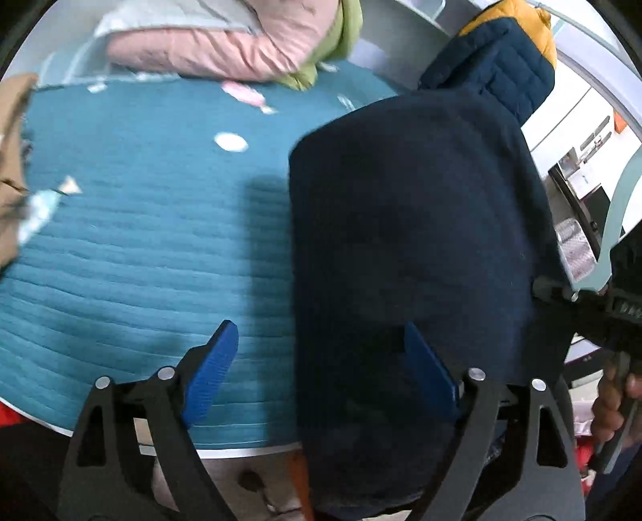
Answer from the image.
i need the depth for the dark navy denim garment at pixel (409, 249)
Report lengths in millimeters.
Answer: About 115 millimeters
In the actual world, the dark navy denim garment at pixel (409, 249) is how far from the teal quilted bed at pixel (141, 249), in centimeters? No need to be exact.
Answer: About 20 centimeters
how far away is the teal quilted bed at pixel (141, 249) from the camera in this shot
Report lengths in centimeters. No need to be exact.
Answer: About 16 centimeters
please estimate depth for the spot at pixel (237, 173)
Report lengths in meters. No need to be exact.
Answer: About 0.25 meters
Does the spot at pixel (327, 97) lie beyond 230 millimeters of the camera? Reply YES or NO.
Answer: YES
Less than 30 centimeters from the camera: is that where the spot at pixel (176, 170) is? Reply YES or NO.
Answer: YES
